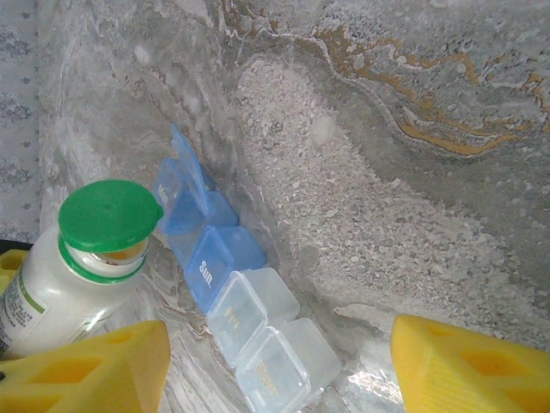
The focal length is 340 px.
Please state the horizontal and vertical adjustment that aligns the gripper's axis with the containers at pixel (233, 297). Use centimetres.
Left by 1.9 centimetres / down by 2.6 centimetres.
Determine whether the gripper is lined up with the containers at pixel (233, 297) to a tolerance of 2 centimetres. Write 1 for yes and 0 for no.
0
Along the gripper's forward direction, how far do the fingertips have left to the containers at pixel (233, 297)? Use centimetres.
4.6 centimetres.
